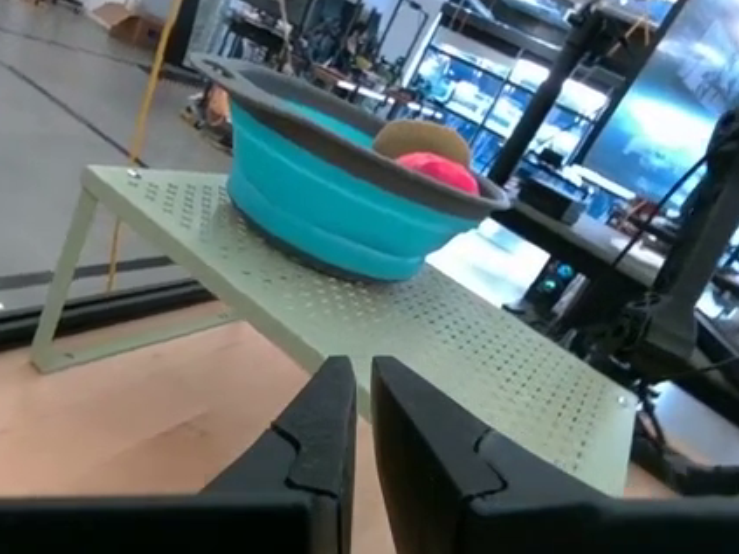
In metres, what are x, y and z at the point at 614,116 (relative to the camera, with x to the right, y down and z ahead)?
(0.436, -0.290, 1.070)

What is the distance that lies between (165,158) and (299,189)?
356.1 centimetres

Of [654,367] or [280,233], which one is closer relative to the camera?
[280,233]

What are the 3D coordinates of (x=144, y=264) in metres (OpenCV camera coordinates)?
(-0.916, -0.050, 2.208)

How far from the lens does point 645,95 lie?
1.090 metres

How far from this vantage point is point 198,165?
3.694m

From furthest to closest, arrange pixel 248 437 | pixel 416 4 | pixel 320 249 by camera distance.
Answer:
pixel 416 4 > pixel 248 437 > pixel 320 249

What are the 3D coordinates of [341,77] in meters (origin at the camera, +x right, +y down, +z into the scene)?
(-0.230, -1.554, 4.413)

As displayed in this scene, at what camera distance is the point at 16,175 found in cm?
242.4

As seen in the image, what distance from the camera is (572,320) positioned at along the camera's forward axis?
3.593ft

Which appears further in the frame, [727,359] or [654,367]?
[727,359]

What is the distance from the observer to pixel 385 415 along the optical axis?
9.1cm

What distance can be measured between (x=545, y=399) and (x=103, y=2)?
6.240 m

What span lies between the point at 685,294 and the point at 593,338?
0.374 ft

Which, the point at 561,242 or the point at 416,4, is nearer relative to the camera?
the point at 561,242

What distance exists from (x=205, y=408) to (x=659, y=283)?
558 millimetres

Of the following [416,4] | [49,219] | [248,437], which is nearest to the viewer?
[248,437]

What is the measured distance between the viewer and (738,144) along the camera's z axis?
66.5cm

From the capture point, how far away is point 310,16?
429.0cm

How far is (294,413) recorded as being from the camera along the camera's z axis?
0.079 metres

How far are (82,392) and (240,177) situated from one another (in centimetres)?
18.5

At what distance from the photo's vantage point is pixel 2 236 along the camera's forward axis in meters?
1.960

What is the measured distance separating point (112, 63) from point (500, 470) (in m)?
5.870
